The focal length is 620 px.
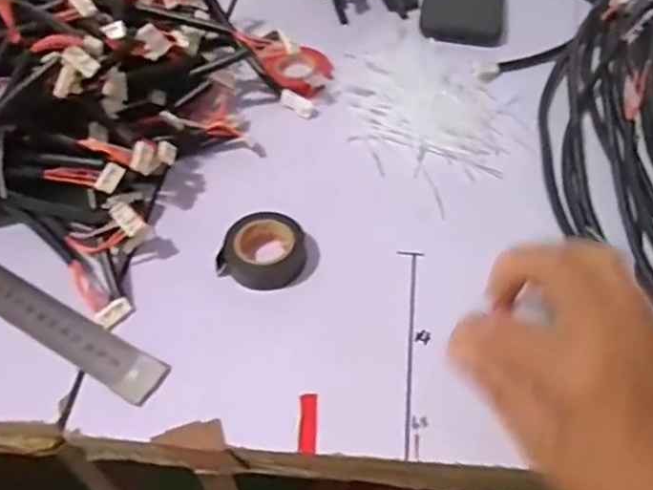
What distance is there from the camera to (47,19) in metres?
0.432

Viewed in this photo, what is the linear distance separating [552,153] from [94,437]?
36.6cm

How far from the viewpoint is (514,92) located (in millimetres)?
511

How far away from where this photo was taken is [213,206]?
445 millimetres

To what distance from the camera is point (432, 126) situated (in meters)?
0.484

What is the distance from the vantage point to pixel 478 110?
49.6cm

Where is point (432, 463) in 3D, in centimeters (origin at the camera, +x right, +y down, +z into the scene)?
(5.8, 11.6, 33.4)

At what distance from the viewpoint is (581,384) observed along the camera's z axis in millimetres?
236

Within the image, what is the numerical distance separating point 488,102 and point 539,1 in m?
0.177

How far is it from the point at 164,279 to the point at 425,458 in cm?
19.6

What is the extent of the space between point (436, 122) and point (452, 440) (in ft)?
0.831

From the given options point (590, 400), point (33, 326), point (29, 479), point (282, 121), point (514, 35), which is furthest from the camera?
point (29, 479)

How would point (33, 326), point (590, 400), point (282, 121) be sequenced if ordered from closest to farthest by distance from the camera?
1. point (590, 400)
2. point (33, 326)
3. point (282, 121)

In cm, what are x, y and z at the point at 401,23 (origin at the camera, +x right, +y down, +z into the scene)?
(7.2, -21.1, 58.0)

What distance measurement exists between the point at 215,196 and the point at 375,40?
0.732 feet

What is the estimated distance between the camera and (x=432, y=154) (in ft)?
1.544

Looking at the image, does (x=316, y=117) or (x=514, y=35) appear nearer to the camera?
(x=316, y=117)

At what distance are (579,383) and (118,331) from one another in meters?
0.266

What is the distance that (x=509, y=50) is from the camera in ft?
1.794

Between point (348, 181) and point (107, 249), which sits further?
point (348, 181)

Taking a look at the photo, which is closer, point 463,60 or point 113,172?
point 113,172

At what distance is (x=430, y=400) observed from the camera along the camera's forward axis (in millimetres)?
352

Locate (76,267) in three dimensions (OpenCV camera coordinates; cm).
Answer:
(-15.3, 1.3, 40.5)
